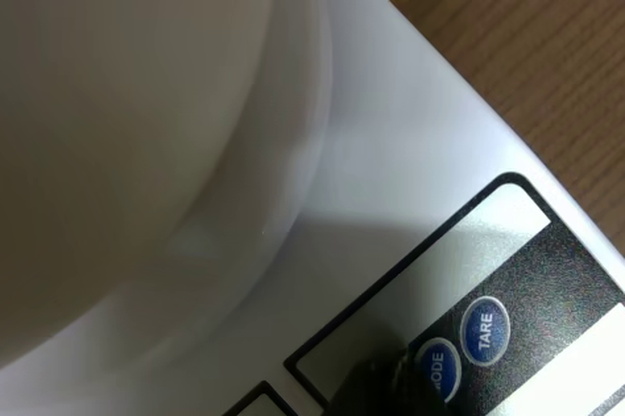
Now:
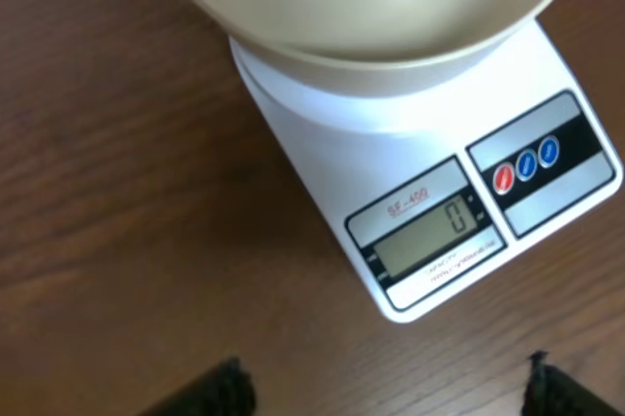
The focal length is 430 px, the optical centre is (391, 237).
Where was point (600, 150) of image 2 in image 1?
[617, 302]
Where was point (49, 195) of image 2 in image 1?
out of view
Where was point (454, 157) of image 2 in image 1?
[262, 390]
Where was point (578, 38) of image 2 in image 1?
[538, 26]
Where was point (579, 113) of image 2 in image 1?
[549, 225]
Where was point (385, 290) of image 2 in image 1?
out of view
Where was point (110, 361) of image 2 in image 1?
out of view
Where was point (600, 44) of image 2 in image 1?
[590, 26]
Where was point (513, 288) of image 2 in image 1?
out of view
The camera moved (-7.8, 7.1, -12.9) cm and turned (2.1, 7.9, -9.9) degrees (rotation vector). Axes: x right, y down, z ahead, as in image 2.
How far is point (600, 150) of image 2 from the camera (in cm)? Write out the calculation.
Same point in image 1: (617, 302)
Lens distortion: small
With the camera's turn undone = (617, 302) rotated by (-2.1, -7.9, 9.9) degrees = (533, 345)
Shift in y = 345 − 150 = 195 px
Pixels from centre = 345 − 237 = 108 px
Depth = (focal length × move down − pixels from centre × move ahead) ÷ shift = (430 × 7.1 − 108 × (-12.9)) ÷ 195 = (3053 − (-1393.2)) ÷ 195 = 4446.2 ÷ 195 = 22.8 cm
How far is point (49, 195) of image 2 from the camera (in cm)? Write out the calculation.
Same point in image 1: out of view, so can't triangulate
Depth ≈ 22.6 cm
